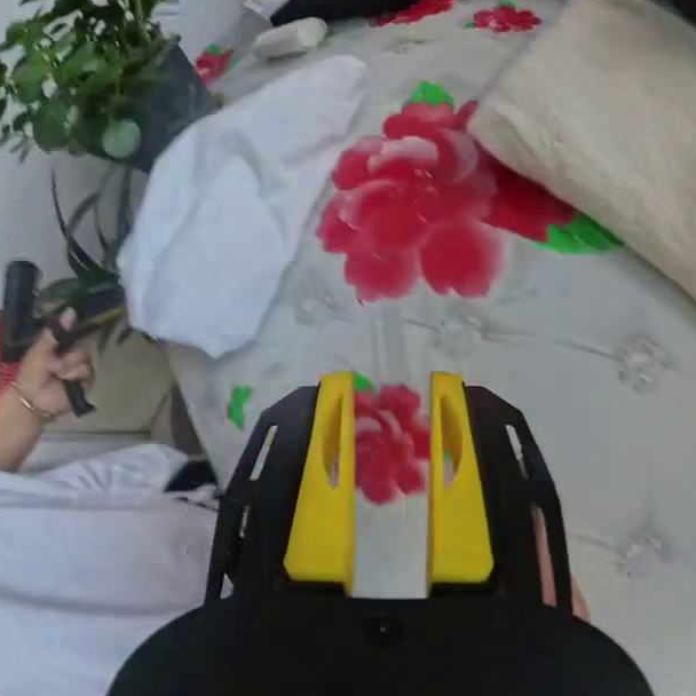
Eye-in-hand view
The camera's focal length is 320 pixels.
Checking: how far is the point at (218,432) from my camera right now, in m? Approx. 0.279 meters
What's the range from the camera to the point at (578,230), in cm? Approx. 16.6 centimeters
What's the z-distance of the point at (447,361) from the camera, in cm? Approx. 19.6 centimeters
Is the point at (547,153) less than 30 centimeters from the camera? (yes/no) Yes
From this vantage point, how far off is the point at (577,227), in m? Approx. 0.166 meters
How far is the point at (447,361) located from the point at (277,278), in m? Approx. 0.160 meters
